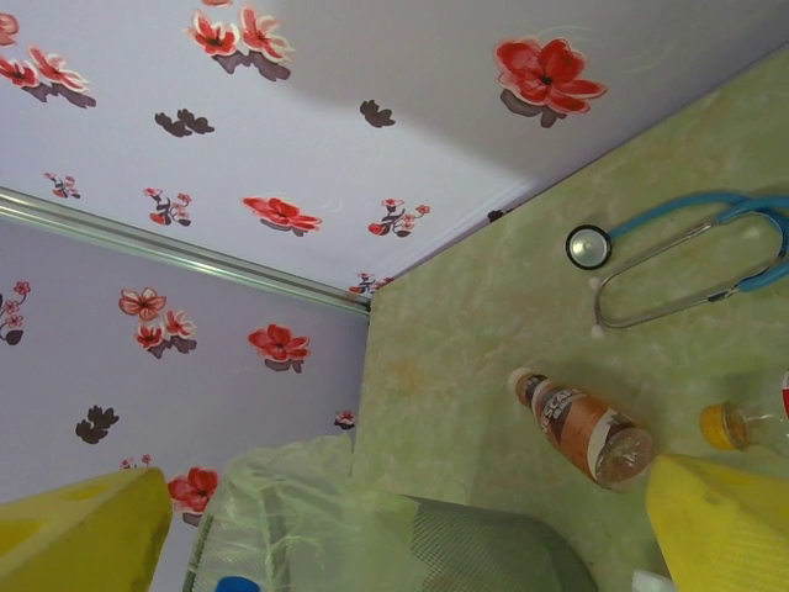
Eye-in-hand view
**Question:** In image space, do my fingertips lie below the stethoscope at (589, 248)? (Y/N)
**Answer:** Y

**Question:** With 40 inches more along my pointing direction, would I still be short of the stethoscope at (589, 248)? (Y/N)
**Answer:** N

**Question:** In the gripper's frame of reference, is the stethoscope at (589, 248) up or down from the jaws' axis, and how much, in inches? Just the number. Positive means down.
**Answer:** 3.2

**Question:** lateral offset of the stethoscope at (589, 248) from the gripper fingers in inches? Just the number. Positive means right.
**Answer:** 7.4

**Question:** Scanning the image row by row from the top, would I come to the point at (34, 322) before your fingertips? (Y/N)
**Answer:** Y

